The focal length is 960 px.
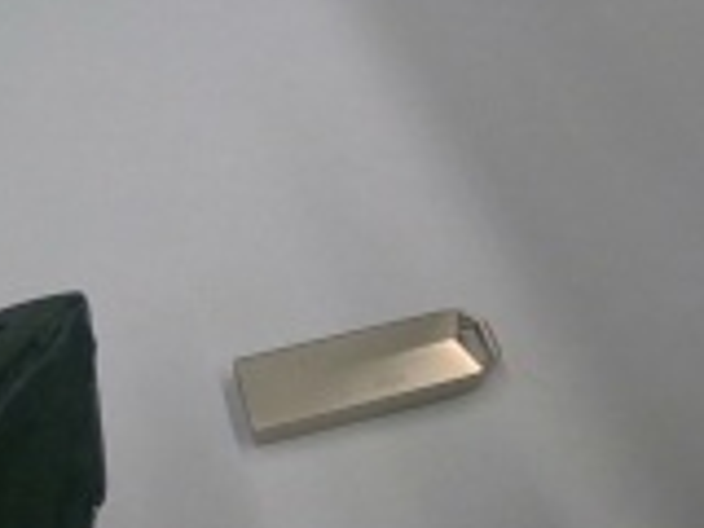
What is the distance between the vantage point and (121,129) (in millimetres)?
170

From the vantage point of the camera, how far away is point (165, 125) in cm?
17.2

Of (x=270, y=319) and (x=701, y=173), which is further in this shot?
(x=701, y=173)

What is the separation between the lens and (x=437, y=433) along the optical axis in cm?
13.8

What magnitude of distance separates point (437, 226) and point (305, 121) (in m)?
0.033

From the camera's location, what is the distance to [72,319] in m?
0.089

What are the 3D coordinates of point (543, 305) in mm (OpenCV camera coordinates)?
(31, 7, 152)

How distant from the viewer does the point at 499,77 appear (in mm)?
184

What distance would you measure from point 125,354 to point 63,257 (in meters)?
0.021

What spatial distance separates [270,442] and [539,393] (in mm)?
40

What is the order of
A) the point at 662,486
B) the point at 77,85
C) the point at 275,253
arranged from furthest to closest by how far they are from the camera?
the point at 77,85 > the point at 275,253 > the point at 662,486

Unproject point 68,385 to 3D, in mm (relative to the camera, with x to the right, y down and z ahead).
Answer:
(-25, 11, 86)

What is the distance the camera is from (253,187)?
164mm

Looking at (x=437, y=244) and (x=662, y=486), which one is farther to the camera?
(x=437, y=244)

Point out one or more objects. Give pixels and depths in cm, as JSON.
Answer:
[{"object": "little metal stick", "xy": [363, 371], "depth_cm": 14.2}]

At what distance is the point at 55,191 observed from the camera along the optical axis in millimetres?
161

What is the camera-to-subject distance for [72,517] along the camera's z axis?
8.6 centimetres
